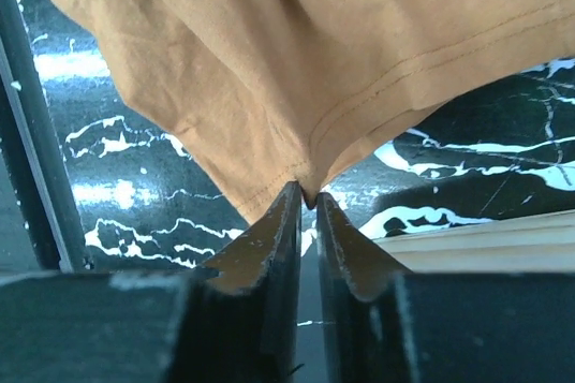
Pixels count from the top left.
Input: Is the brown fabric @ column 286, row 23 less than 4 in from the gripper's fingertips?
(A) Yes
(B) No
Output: (A)
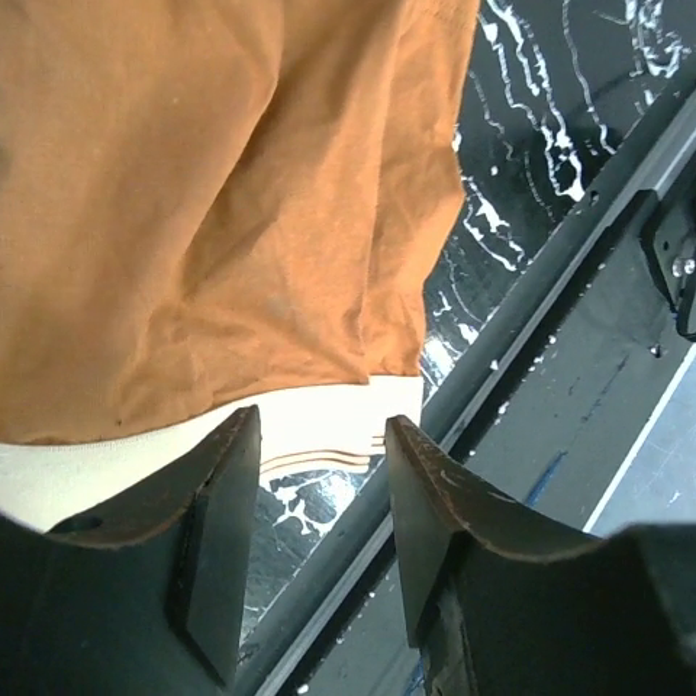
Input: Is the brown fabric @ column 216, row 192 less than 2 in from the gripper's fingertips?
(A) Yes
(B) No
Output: (B)
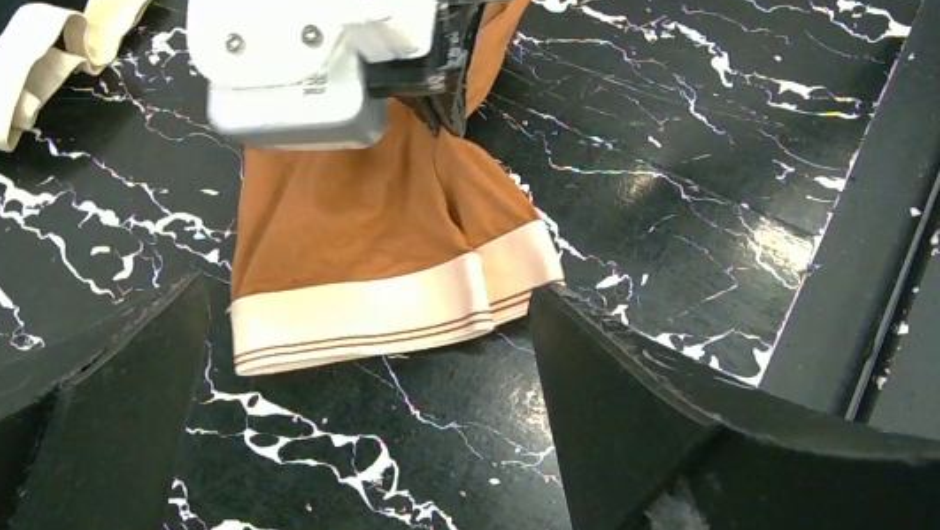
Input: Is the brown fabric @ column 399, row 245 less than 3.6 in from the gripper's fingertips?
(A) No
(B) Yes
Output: (A)
